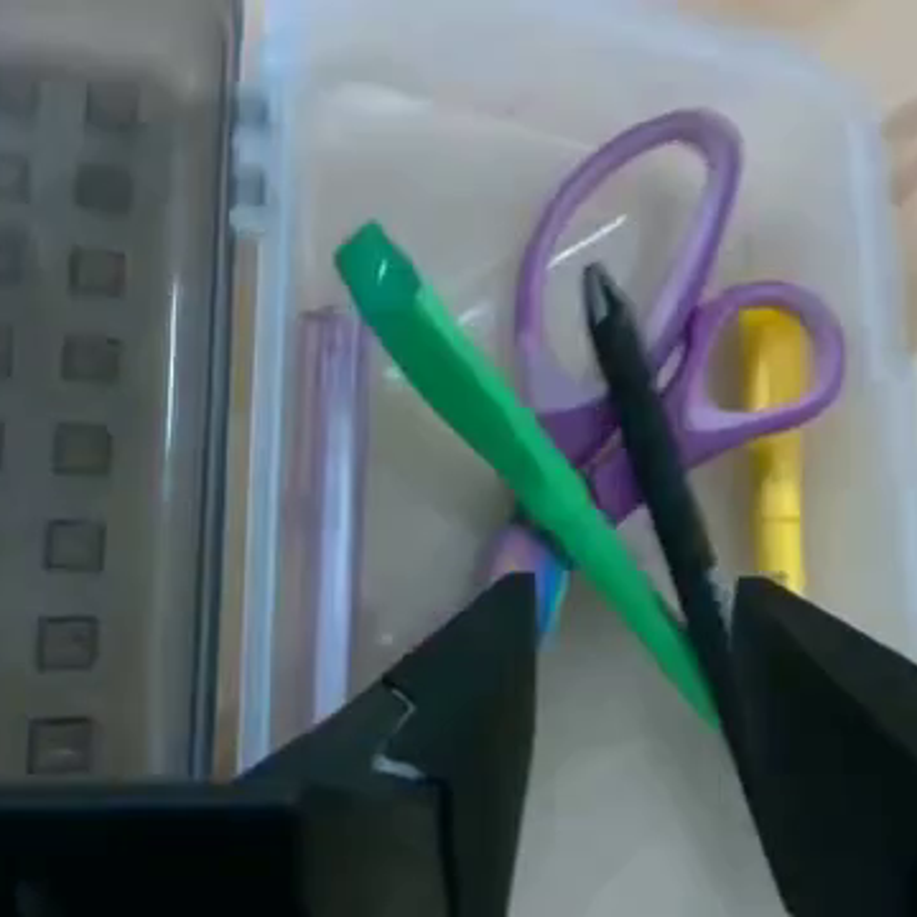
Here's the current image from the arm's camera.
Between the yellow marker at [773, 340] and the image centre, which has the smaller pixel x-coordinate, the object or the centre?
the centre
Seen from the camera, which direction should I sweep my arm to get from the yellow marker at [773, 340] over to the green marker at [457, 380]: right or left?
left
